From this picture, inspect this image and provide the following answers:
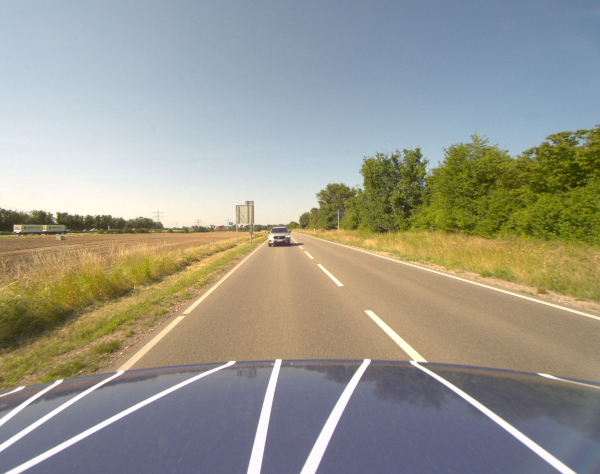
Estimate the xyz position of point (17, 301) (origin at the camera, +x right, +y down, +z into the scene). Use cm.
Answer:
(-494, 113, 422)

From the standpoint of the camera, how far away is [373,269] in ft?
33.4

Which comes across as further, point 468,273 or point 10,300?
point 468,273

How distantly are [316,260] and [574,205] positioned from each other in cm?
926

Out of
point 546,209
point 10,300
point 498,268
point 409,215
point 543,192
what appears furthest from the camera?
point 409,215

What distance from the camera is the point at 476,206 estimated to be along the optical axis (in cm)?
1341

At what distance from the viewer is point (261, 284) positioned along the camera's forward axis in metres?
7.85

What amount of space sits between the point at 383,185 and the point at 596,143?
508 inches

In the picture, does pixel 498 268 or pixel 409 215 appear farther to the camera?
pixel 409 215

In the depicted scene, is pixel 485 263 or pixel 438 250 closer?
pixel 485 263

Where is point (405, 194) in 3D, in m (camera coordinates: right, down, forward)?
(8.29, -3.41, 21.71)

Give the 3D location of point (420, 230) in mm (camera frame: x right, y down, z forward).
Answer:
(8433, -498, 19490)

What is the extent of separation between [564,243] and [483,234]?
11.7 ft

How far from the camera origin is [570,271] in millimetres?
7370

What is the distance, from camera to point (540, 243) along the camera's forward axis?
33.2 ft

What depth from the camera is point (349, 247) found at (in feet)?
65.0

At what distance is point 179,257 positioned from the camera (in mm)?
13940

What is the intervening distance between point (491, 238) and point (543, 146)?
4.11m

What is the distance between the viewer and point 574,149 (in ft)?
33.9

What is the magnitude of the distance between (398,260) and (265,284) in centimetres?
740

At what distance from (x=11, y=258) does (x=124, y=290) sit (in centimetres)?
2033

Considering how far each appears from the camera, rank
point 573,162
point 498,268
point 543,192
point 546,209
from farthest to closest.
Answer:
point 543,192 → point 546,209 → point 573,162 → point 498,268

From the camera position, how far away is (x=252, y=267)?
11.2 meters
